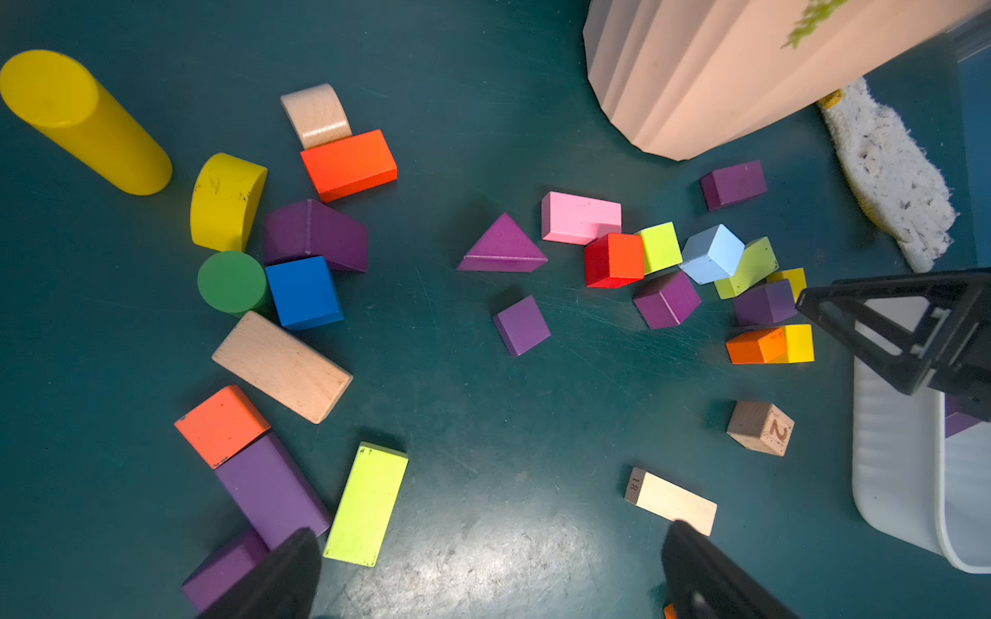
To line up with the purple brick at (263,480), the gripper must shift left.
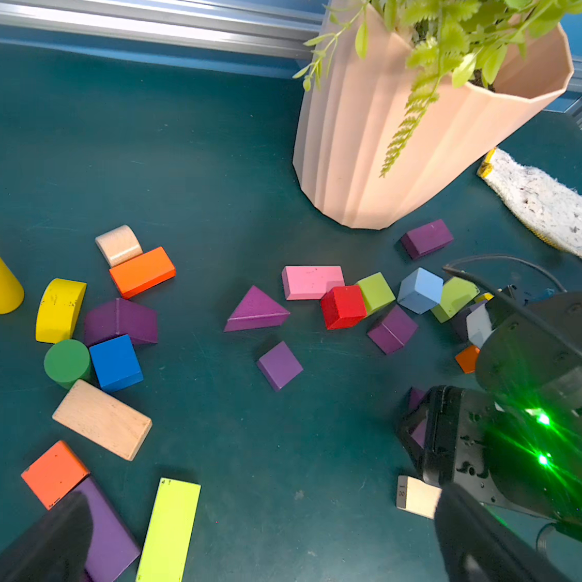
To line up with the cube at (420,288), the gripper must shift right.
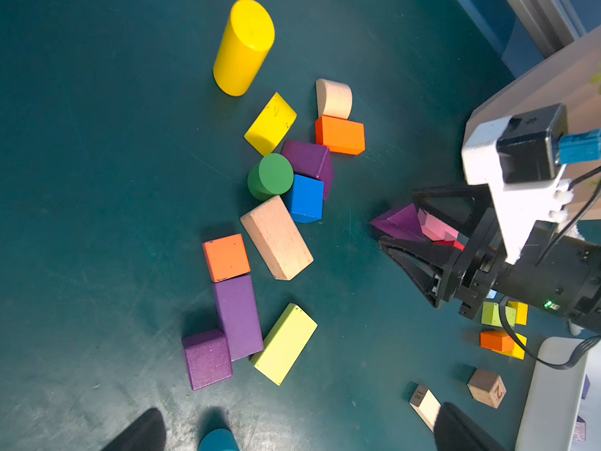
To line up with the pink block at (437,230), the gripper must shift right.
